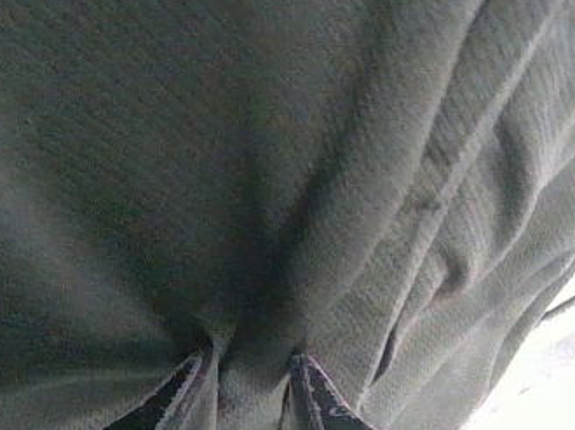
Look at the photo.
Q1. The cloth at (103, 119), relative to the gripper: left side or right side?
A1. left

